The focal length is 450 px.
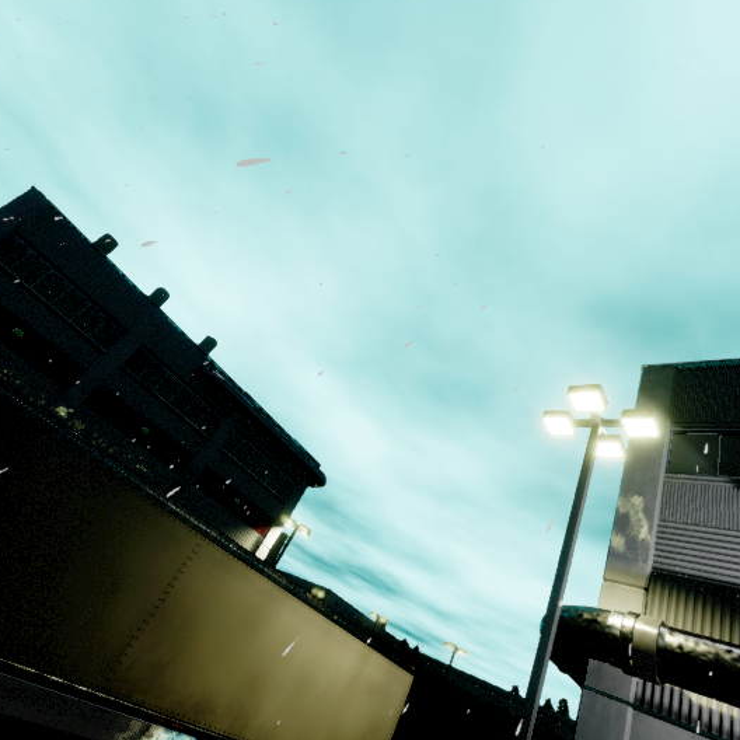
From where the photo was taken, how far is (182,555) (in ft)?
24.5

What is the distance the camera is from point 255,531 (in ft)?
105

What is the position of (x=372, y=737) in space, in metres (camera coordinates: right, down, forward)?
(0.05, 8.81, 10.20)

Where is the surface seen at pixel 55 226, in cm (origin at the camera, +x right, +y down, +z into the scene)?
(-1683, -758, 2502)

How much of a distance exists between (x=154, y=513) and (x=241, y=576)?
6.92 ft

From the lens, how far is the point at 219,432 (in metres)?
30.4

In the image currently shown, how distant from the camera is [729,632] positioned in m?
9.00

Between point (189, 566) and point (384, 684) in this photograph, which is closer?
point (189, 566)

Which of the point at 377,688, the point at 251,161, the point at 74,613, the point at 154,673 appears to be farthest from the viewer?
the point at 377,688

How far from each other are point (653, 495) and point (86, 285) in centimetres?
2851

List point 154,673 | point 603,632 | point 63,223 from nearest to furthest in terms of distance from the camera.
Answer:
point 154,673
point 603,632
point 63,223

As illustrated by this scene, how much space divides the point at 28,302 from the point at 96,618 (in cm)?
2310

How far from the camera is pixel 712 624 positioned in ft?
30.3

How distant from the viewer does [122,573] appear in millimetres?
6814

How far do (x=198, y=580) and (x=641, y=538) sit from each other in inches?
415

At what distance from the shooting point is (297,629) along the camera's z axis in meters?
8.97

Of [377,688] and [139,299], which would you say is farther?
[139,299]

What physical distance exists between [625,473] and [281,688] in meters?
10.5

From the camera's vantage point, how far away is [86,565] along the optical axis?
649cm

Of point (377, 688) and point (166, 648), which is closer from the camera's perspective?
point (166, 648)

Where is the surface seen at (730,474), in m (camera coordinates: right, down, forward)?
(9.44, 2.76, 11.32)

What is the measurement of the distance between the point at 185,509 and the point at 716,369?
50.1 ft

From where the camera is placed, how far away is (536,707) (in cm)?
702
